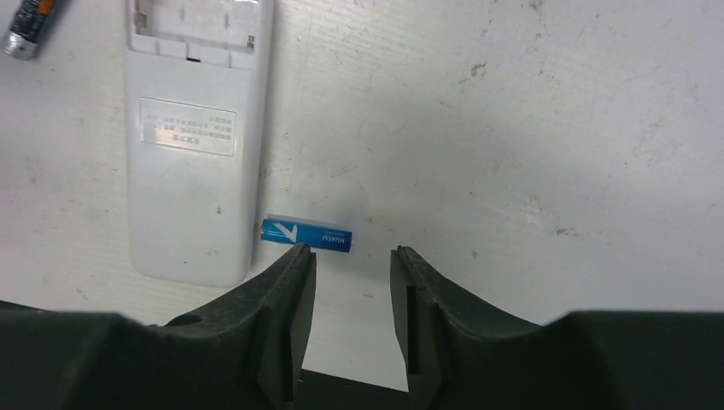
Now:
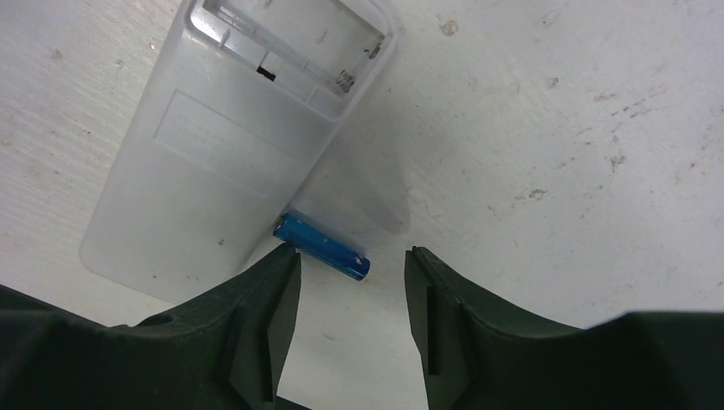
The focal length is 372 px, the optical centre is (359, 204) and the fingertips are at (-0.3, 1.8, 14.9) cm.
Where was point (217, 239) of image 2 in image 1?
[215, 209]
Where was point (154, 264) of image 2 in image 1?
[181, 251]
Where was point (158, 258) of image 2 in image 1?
[181, 244]
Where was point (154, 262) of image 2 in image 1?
[181, 249]
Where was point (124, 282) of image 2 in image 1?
[166, 276]
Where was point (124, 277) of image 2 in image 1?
[164, 271]
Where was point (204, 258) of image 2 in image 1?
[213, 230]
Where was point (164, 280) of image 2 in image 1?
[193, 264]
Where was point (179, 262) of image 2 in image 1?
[198, 242]
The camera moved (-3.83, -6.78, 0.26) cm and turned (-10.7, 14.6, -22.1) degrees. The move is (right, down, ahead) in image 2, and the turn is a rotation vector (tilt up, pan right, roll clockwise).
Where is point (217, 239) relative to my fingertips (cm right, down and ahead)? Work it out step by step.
Match in image 1: (215, 209)
Lens distortion: small
Without the rotation = (215, 209) rotated by (10.7, -14.6, 22.1) degrees = (112, 50)
Parallax in y = 50 − 239 = -189 px
Pixels from centre = 50 − 204 = -154 px
Depth = (focal length × move down − pixels from centre × move ahead) / parallax = (372 × (-6.78) − (-154) × 0.26) / (-189) = (-2522.16 − (-40.04)) / (-189) = -2482.12 / (-189) = 13.1 cm
Right of the camera = (x − centre x) × depth / focal length = (217 − 359) × 13.1 / 372 = -5.0 cm
Down from the camera = (y − centre y) × depth / focal length = (239 − 204) × 13.1 / 372 = 1.2 cm
Offset = (right, down, depth) − fingertips = (-5.0, 1.2, 13.1) − (-0.3, 1.8, 14.9) = (-4.7, -0.6, -1.8) cm
Between the fingers? maybe
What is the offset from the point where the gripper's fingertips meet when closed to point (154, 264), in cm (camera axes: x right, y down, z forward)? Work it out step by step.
Match in image 1: (181, 251)
Lens distortion: small
Without the rotation = (181, 251) rotated by (10.7, -14.6, 22.1) degrees = (52, 80)
Parallax in y = 80 − 264 = -184 px
Pixels from centre = 80 − 204 = -124 px
Depth = (focal length × move down − pixels from centre × move ahead) / parallax = (372 × (-6.78) − (-124) × 0.26) / (-184) = (-2522.16 − (-32.24)) / (-184) = -2489.92 / (-184) = 13.5 cm
Right of the camera = (x − centre x) × depth / focal length = (154 − 359) × 13.5 / 372 = -7.4 cm
Down from the camera = (y − centre y) × depth / focal length = (264 − 204) × 13.5 / 372 = 2.2 cm
Offset = (right, down, depth) − fingertips = (-7.4, 2.2, 13.5) − (-0.3, 1.8, 14.9) = (-7.1, 0.4, -1.4) cm
Between the fingers? no
